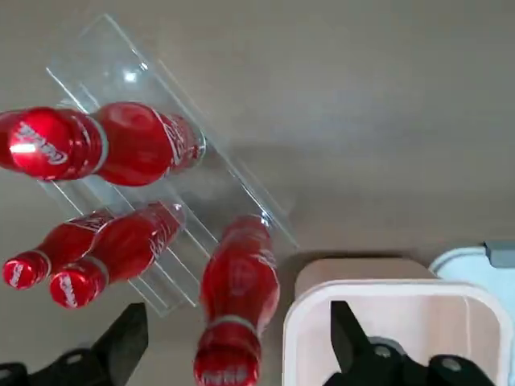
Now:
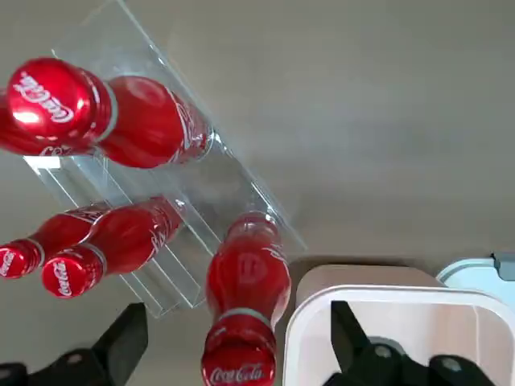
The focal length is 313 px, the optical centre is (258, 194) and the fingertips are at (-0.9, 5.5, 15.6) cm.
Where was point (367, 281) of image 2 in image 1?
[362, 274]
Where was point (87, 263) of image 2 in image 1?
[90, 275]
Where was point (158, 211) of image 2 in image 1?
[156, 218]
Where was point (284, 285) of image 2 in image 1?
[271, 289]
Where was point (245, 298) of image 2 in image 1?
[233, 305]
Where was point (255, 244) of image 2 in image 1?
[245, 250]
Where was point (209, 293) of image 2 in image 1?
[203, 299]
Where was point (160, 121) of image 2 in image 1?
[149, 144]
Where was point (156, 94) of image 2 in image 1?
[143, 118]
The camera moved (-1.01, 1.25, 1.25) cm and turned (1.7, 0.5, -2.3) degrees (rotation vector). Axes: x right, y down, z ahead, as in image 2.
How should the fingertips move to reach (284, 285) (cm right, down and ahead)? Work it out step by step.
Same point in image 1: (271, 289)
Lens distortion: small
With the camera's turn undone = (271, 289) rotated by (-1.7, -0.5, 2.3) degrees = (264, 300)
Parallax in x = 264 - 284 = -20 px
Pixels from centre = 264 - 258 = 6 px
Depth = (focal length * move right - pixels from centre * move ahead) / parallax = (313 * (-1.01) - 6 * 1.25) / (-20) = (-316.13 - 7.5) / (-20) = -323.63 / (-20) = 16.2 cm
Right of the camera = (x - centre x) * depth / focal length = (284 - 258) * 16.2 / 313 = 1.3 cm
Down from the camera = (y - centre y) * depth / focal length = (285 - 194) * 16.2 / 313 = 4.7 cm
From the fingertips = (right, down, depth) - fingertips = (1.3, 4.7, 16.2) - (-0.9, 5.5, 15.6) = (2.2, -0.8, 0.6) cm
Is that point where the fingertips would close? maybe
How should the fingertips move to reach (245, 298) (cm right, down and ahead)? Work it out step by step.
Same point in image 1: (233, 305)
Lens distortion: small
With the camera's turn undone = (233, 305) rotated by (-1.7, -0.5, 2.3) degrees = (225, 314)
Parallax in x = 225 - 245 = -20 px
Pixels from centre = 225 - 258 = -33 px
Depth = (focal length * move right - pixels from centre * move ahead) / parallax = (313 * (-1.01) - (-33) * 1.25) / (-20) = (-316.13 - (-41.25)) / (-20) = -274.88 / (-20) = 13.7 cm
Right of the camera = (x - centre x) * depth / focal length = (245 - 258) * 13.7 / 313 = -0.6 cm
Down from the camera = (y - centre y) * depth / focal length = (298 - 194) * 13.7 / 313 = 4.6 cm
From the fingertips = (right, down, depth) - fingertips = (-0.6, 4.6, 13.7) - (-0.9, 5.5, 15.6) = (0.3, -0.9, -1.9) cm
Is that point where the fingertips would close? maybe
